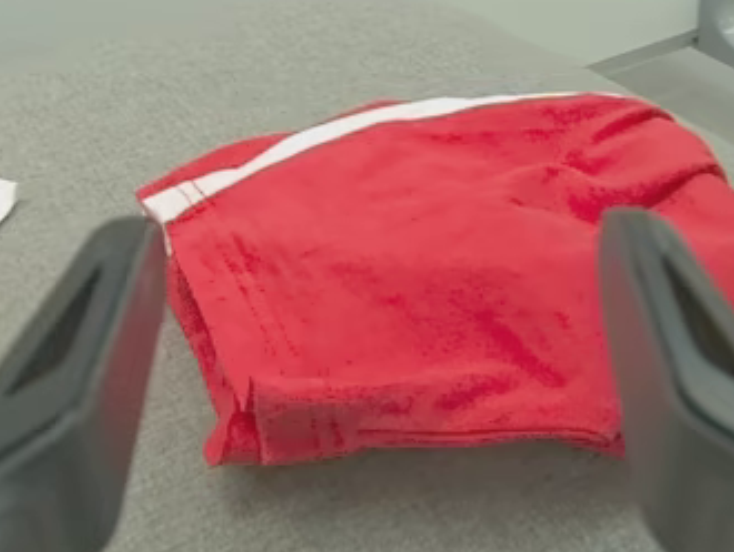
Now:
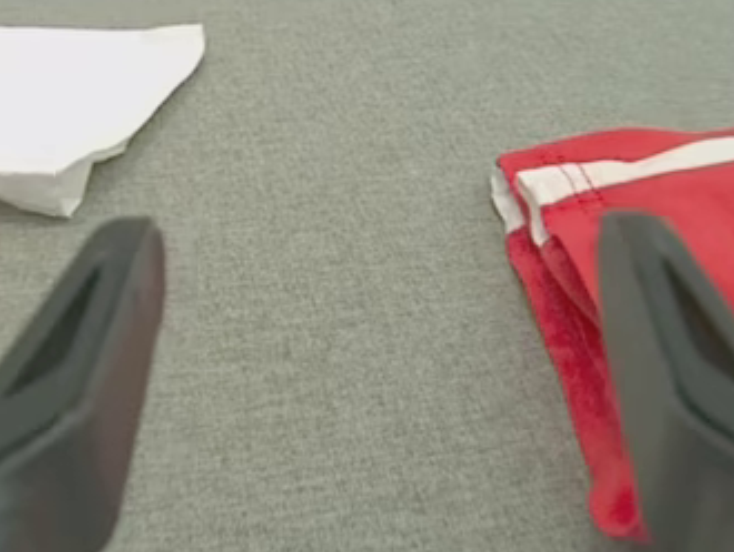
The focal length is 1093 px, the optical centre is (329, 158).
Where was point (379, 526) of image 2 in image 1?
hidden
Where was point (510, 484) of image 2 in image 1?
[154, 453]
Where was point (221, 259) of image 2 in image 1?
out of view
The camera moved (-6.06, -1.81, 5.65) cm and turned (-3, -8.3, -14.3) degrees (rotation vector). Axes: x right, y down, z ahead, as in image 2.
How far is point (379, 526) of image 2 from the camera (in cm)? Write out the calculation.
Match in image 1: hidden, so can't triangulate
Depth ~ 23.2 cm
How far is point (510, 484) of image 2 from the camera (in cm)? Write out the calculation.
Match in image 1: (154, 453)
Lens distortion: small
Corrected for the turn = (154, 453) rotated by (3, 8.3, 14.3) degrees = (255, 357)
Disparity in x = 255 - 510 = -255 px
Pixels from centre = 255 - 329 = -74 px
Depth = (focal length * move right - pixels from centre * move ahead) / disparity = (1093 * (-6.06) - (-74) * 5.65) / (-255) = (-6623.58 - (-418.1)) / (-255) = -6205.48 / (-255) = 24.3 cm
